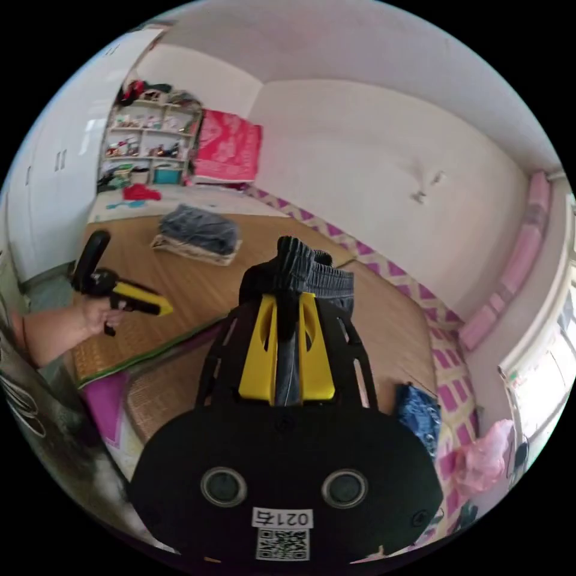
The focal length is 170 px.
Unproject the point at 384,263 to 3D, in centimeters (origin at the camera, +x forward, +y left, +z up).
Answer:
(226.3, -140.8, 41.2)

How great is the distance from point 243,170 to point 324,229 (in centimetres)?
210.9

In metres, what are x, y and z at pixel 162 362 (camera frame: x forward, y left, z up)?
(0.473, 0.451, -0.251)

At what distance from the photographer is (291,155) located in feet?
8.12

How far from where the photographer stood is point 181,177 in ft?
8.23

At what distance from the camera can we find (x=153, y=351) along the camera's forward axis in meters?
0.48

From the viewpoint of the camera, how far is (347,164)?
2.05 metres

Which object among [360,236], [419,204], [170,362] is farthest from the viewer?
[360,236]

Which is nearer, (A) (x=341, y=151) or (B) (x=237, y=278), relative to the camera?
(B) (x=237, y=278)

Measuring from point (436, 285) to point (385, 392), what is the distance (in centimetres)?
207.6

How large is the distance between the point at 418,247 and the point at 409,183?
896 millimetres

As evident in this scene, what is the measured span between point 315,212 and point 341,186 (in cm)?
60.9

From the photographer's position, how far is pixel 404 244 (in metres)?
2.02

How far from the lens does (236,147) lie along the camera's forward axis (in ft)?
8.15

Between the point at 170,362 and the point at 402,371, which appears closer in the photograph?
the point at 170,362

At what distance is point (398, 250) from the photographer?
82.89 inches

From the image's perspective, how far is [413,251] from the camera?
197.6 centimetres

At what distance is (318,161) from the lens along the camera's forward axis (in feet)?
7.48

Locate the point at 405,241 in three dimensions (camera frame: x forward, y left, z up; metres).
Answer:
(2.003, -1.627, 0.703)

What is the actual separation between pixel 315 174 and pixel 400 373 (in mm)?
2899

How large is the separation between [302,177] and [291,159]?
43.4cm

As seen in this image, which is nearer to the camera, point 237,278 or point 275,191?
point 237,278

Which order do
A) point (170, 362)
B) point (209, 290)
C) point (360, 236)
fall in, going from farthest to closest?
1. point (360, 236)
2. point (209, 290)
3. point (170, 362)
